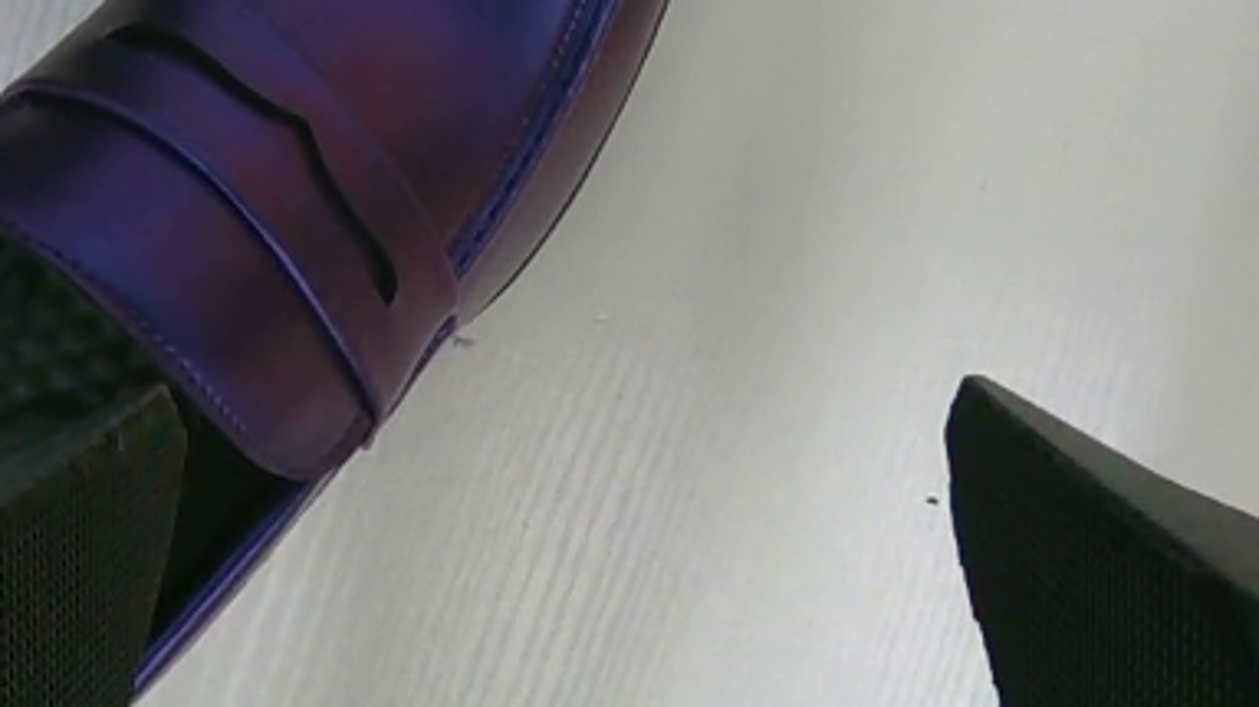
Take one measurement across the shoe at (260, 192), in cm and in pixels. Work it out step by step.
Actual size ≈ 8.4 cm
Edges: (81, 31), (435, 349)
Size in the image = √((435 - 81)² + (349 - 31)²) = 476 px
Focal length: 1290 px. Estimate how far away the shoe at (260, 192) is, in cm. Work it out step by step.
Distance = focal length · actual size / size in the image = 1290 · 8.4 / 476 = 22.8 cm
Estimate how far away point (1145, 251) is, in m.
0.344
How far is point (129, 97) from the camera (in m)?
0.201
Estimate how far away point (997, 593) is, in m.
0.130
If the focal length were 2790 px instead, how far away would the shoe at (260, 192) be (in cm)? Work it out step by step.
Distance = focal length · actual size / size in the image = 2790 · 8.4 / 476 = 49.2 cm
